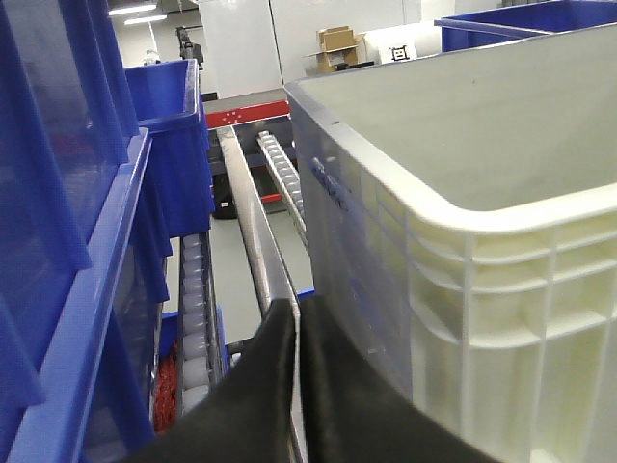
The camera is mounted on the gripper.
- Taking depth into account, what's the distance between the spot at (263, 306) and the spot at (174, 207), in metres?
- 0.249 m
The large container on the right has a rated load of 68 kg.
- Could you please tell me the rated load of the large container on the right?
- It is 68 kg.
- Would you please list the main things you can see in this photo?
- I can see several large plastic bins, long metal rails, and some brown cardboard packaging in the background.
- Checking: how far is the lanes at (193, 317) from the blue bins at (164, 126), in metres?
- 0.245 m
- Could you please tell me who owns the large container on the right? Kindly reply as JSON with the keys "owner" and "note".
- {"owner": null, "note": "The photo can't show who owns the container."}
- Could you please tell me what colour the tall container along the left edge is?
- The tall container along the left edge is blue.
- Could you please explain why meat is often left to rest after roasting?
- Resting helps the meat hold on to its juices, so it stays moist when carved.
